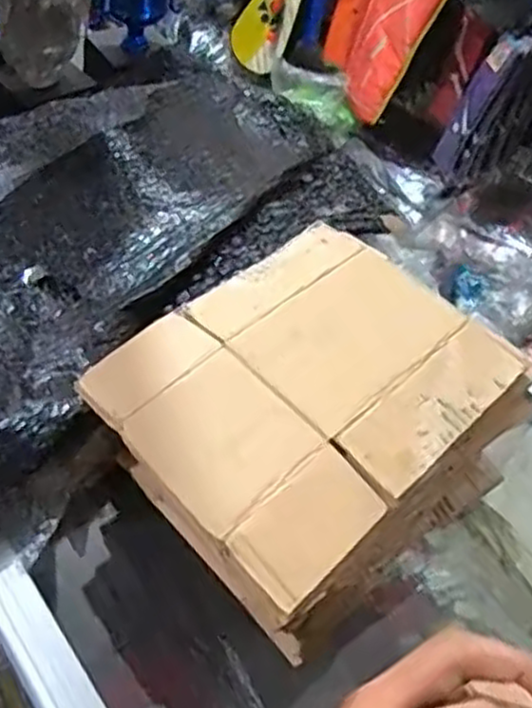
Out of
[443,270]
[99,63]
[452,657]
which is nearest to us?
[452,657]

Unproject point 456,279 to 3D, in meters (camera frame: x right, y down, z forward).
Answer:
(0.508, -0.209, 2.022)

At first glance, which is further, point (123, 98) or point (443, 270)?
point (443, 270)

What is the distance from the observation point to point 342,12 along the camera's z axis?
205.6 centimetres

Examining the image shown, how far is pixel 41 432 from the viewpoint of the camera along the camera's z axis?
46.1 cm

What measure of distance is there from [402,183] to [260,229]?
66.13 inches

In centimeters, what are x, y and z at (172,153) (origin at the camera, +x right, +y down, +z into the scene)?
(-8.0, -17.3, 60.9)

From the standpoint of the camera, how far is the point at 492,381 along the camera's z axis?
17.25 inches

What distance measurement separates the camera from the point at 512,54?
1718mm

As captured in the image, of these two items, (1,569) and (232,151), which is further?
(232,151)

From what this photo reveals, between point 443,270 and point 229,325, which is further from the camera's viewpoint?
point 443,270

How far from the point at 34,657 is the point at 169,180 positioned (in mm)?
350

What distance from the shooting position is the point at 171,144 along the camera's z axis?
615mm

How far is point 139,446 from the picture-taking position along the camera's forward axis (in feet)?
1.249

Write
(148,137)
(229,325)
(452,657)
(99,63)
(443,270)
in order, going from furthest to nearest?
1. (443,270)
2. (99,63)
3. (148,137)
4. (229,325)
5. (452,657)

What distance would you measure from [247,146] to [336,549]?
0.389 meters

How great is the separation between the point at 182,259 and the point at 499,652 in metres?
0.305

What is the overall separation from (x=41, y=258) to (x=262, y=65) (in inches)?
77.04

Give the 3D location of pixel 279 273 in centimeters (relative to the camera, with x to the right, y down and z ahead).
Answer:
(0.8, -5.2, 46.6)

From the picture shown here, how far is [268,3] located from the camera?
85.43 inches

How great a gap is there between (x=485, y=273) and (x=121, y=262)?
5.306 feet

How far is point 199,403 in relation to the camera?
39.8 cm

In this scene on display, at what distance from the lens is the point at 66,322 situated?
51.0cm
